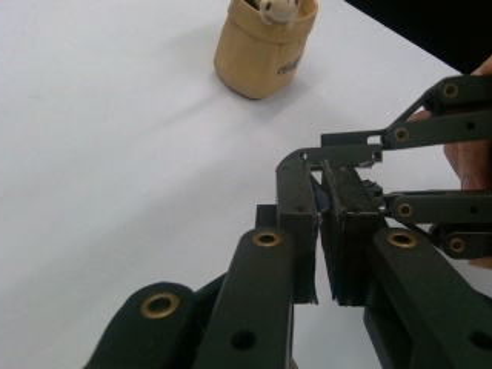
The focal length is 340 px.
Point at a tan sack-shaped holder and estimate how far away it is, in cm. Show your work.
Position in the image: (260, 48)
Endpoints: (222, 30), (302, 55)
Span in the image = sqrt((302 - 222)**2 + (55 - 30)**2) = 84 px
Actual span ~ 7.3 cm
Distance from the camera = focal length * actual span / span in the image = 340 * 7.3 / 84 = 29.5 cm
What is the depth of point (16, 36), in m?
0.277
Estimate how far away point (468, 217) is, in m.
0.117
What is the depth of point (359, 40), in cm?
42.2
